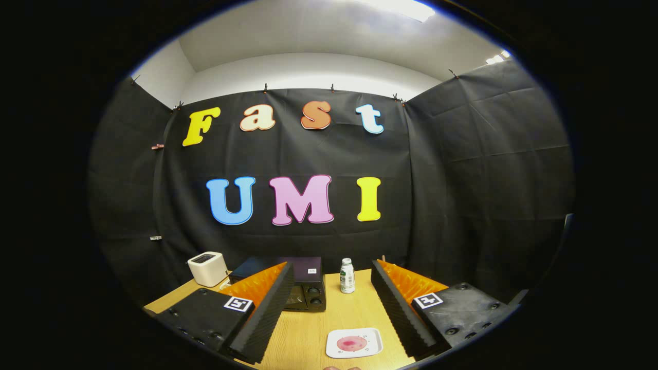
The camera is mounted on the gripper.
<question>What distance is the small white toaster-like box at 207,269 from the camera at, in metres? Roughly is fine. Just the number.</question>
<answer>0.53</answer>
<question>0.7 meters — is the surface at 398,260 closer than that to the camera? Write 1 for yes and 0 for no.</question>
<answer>0</answer>
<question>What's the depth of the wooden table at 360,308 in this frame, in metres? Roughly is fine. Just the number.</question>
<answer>0.48</answer>
